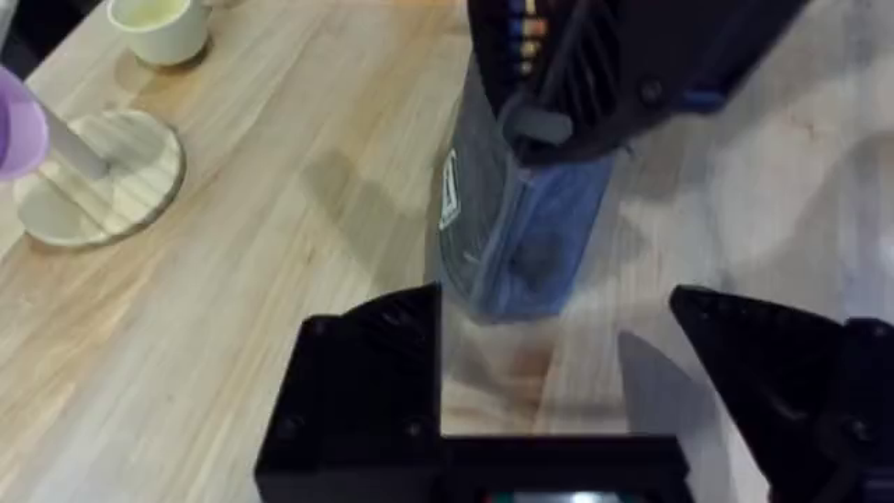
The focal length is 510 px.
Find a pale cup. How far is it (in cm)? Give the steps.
Location: (158, 25)
Opposite edges: (125, 33), (208, 33)
Span in pixels = 208 - 125 = 83 px
Real span ≈ 5.4 cm
Distance = focal length * real span / span in pixels = 510 * 5.4 / 83 = 33.2 cm
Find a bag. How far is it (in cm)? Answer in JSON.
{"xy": [520, 239], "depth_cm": 22.2}
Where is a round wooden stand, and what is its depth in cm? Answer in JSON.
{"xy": [102, 176], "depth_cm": 31.4}
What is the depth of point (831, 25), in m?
0.371
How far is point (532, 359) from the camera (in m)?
0.265
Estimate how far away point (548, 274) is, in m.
0.243
